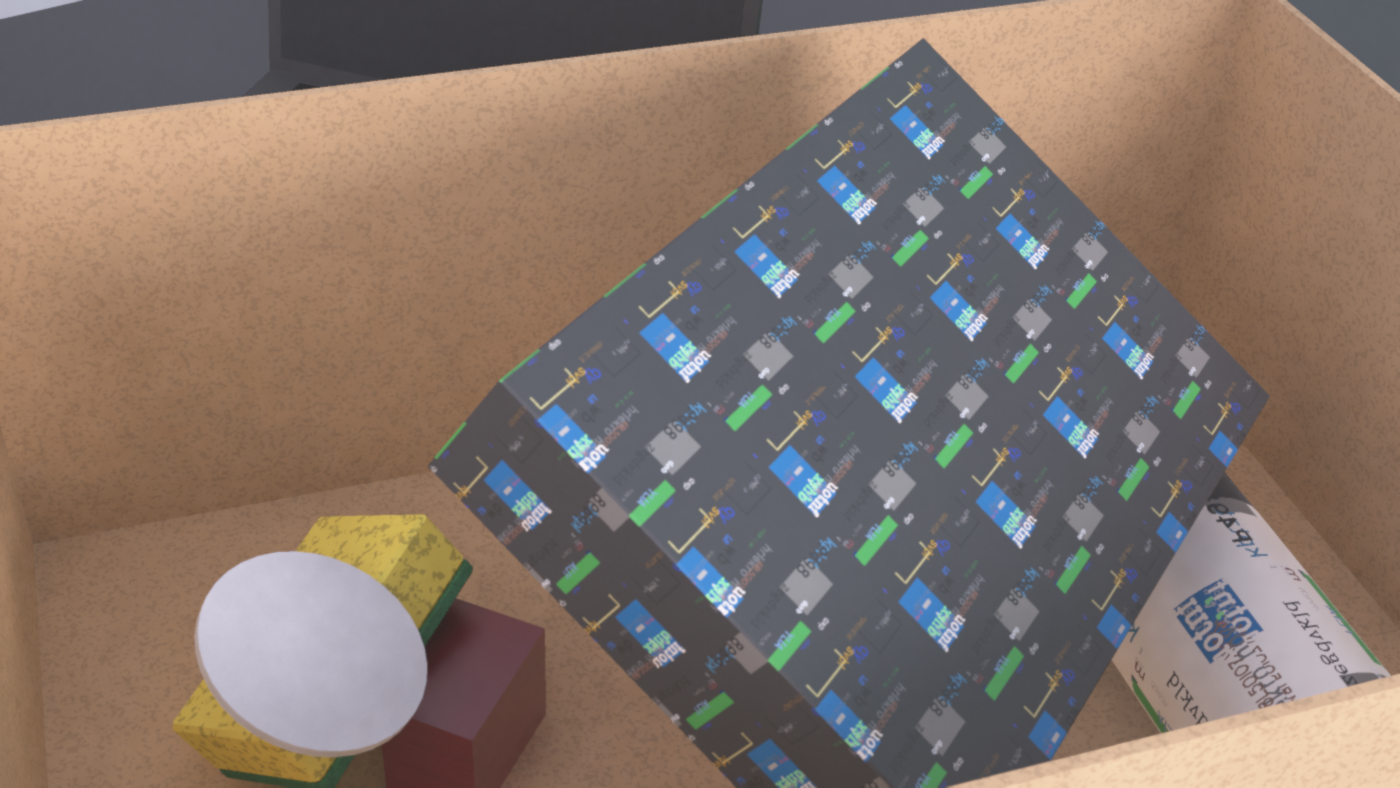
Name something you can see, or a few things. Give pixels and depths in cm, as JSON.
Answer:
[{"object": "block", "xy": [472, 703], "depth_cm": 68.4}, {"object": "coaster", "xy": [310, 654], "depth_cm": 63.7}]

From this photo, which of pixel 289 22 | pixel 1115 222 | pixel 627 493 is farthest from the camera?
pixel 289 22

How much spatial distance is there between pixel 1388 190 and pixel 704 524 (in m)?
0.40

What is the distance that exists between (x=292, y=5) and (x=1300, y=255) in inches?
25.01

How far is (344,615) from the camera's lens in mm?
656

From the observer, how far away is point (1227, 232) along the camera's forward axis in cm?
88.9

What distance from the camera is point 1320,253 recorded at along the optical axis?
2.689ft

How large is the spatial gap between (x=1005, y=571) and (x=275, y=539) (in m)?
0.38

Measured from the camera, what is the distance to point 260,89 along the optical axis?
43.91 inches

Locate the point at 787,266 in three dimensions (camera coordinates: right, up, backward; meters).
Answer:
(0.030, 0.044, -0.611)

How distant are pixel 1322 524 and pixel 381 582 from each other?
1.512 feet

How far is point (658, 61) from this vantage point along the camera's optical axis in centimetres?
75.6

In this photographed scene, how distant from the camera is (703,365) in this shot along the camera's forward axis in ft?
1.86

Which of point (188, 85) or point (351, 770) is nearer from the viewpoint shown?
point (351, 770)

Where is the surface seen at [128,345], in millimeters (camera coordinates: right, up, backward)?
(-248, 21, -761)

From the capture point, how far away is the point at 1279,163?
32.99 inches

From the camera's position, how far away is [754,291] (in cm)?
59.6

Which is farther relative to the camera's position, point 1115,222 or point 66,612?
point 1115,222
